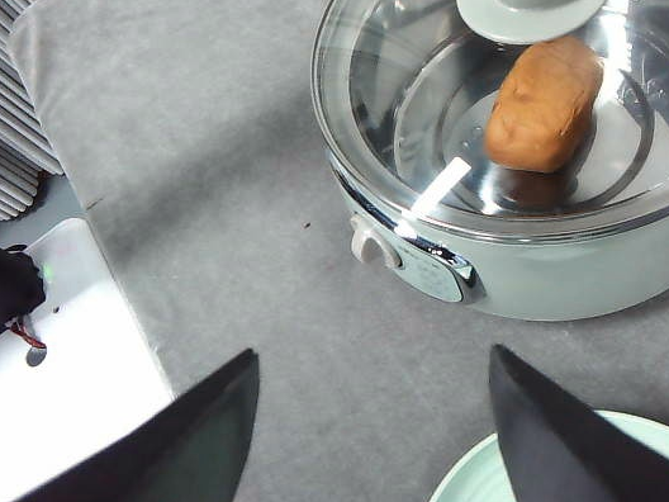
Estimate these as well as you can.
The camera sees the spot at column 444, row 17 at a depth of 38.6 cm.
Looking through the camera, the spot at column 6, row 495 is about 44.1 cm away.
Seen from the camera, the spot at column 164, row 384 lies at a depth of 43.2 cm.
